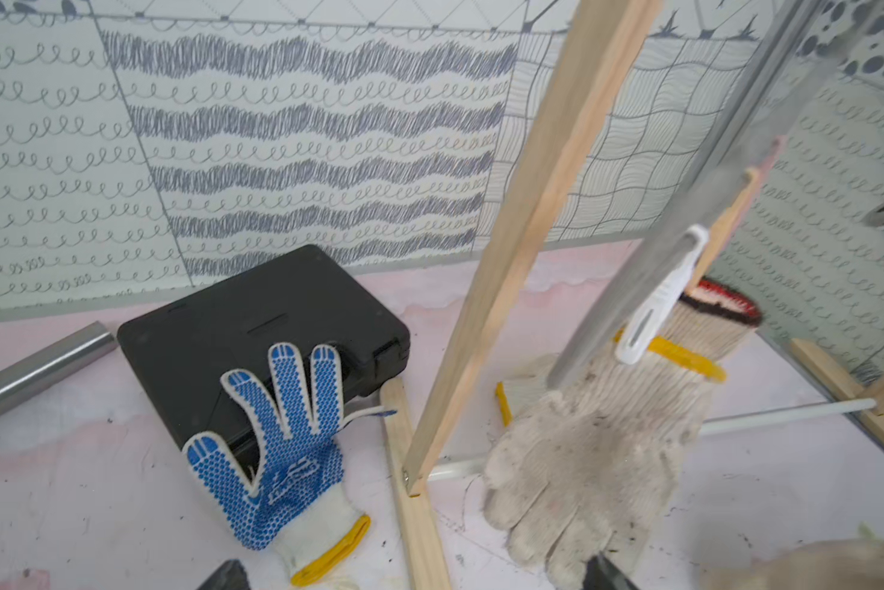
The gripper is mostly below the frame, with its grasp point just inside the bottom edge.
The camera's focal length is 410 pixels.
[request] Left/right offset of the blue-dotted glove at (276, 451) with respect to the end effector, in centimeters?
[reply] Left 11.2 centimeters.
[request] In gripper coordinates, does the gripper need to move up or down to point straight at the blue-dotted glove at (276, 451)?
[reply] Down.
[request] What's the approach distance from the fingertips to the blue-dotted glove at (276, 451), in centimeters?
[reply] 19.8 centimeters.
